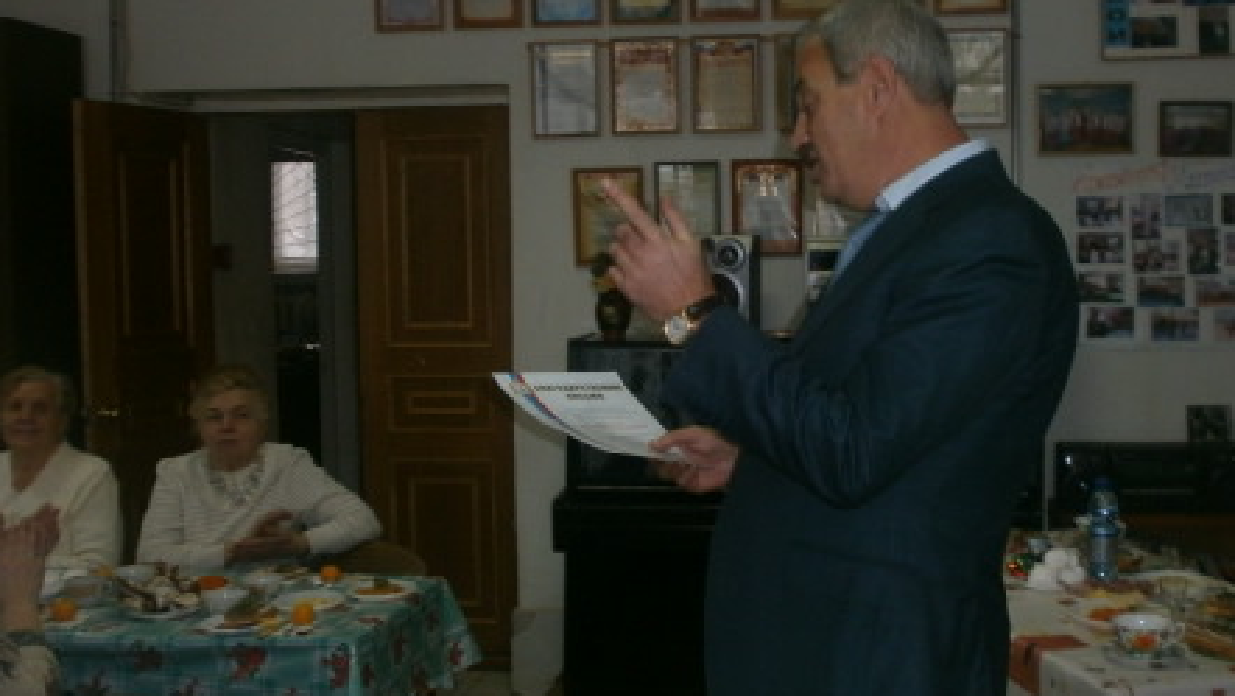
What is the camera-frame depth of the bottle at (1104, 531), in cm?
284.0
